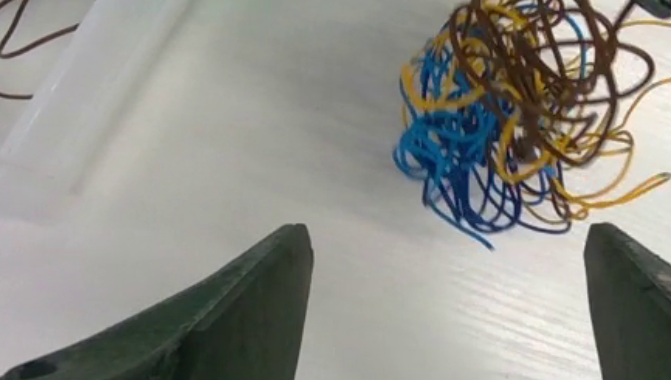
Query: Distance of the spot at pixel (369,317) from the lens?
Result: About 30.1 centimetres.
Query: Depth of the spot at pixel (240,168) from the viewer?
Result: About 30.1 centimetres.
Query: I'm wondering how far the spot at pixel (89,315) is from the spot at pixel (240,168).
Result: About 8.8 centimetres.
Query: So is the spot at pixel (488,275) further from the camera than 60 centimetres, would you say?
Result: No.
